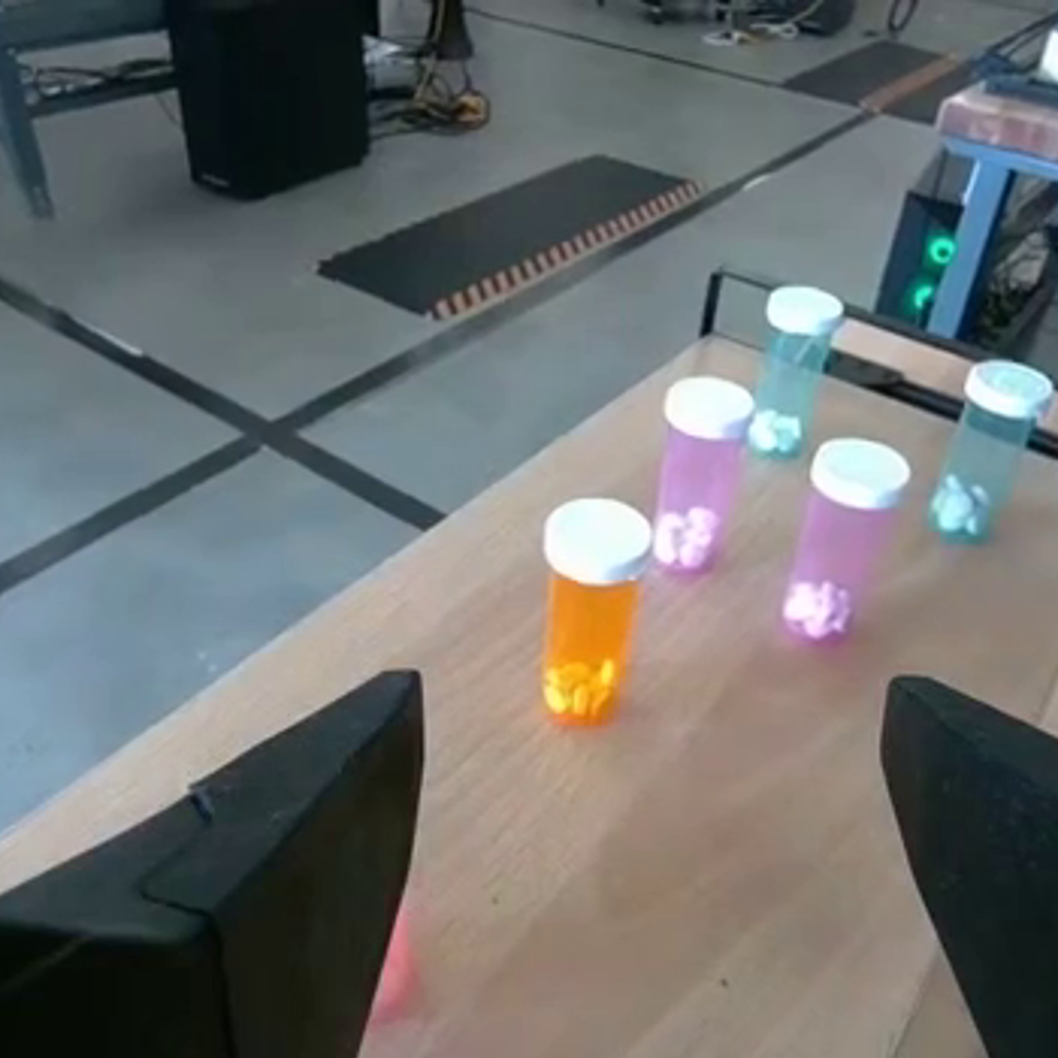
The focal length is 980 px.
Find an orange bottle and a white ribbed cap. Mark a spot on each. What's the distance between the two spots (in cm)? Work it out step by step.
Orange bottle: pixel (593, 527), depth ≈ 24.3 cm
White ribbed cap: pixel (708, 403), depth ≈ 29.4 cm
Offset in the image plane ≈ 5.2 cm
Depth offset = 29.4 - 24.3 = 5.1 cm
Straight-line distance = √(offset in the image plane² + depth offset²) = √(5.2² + 5.1²) = 7.3 cm
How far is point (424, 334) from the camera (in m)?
2.432
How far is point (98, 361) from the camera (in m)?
2.213
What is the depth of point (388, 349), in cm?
235.3
